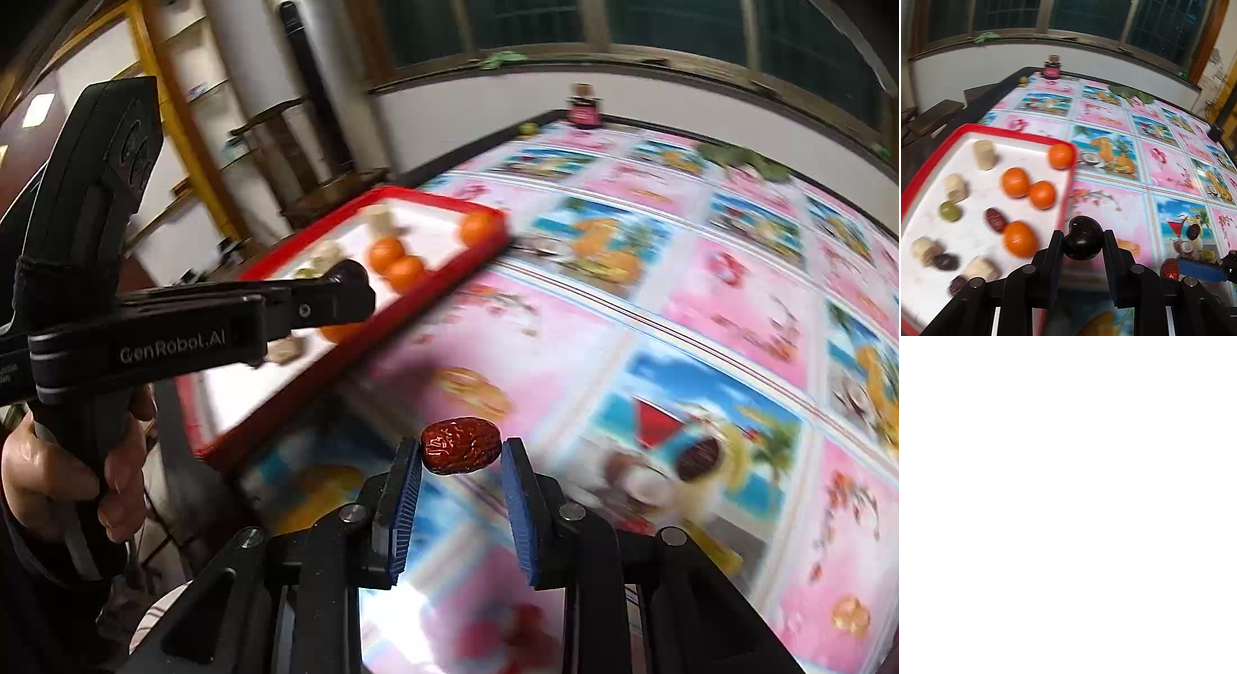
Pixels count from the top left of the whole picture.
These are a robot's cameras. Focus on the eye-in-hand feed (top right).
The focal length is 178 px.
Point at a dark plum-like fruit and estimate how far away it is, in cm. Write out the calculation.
Pixel: (1082, 242)
Edge pixels: (1077, 260), (1092, 217)
Apparent size = √((1092 - 1077)² + (260 - 217)²) = 46 px
Real size ≈ 3.0 cm
Depth = focal length × real size / apparent size = 178 × 3.0 / 46 = 11.6 cm
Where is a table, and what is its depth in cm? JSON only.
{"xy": [1178, 162], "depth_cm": 35.9}
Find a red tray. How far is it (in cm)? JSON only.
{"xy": [1067, 191], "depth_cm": 20.9}
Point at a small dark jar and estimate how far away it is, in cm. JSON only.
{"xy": [1051, 69], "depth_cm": 50.6}
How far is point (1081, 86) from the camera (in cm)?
54.1
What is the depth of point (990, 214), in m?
0.170
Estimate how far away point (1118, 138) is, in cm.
35.6
